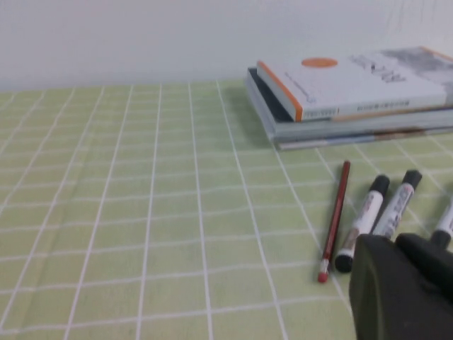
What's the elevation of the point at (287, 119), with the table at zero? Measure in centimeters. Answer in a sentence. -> It's 3.4 cm up.
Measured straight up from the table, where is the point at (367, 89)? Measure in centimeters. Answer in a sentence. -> It's 5.4 cm up.
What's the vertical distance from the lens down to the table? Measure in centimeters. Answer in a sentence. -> It's 23.6 cm up.
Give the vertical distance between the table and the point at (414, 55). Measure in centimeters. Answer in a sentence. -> Its height is 5.4 cm.
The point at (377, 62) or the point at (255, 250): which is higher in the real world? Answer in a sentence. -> The point at (377, 62) is higher.
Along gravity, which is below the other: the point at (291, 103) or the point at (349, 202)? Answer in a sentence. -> The point at (349, 202) is lower.
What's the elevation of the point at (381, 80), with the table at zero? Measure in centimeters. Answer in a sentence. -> It's 5.4 cm up.
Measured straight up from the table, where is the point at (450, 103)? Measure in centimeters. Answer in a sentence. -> It's 3.9 cm up.
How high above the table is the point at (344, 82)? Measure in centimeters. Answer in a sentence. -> It's 5.4 cm up.
